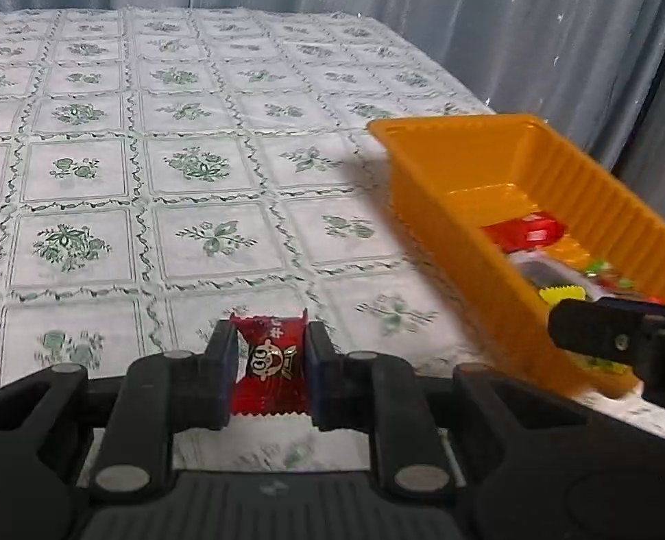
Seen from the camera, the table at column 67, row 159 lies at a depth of 37.3 centimetres.
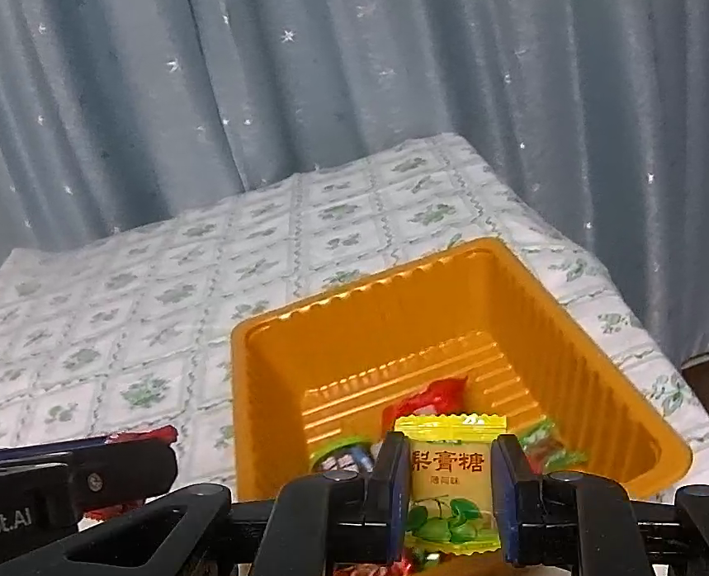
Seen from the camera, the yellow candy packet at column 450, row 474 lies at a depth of 13.1 centimetres.
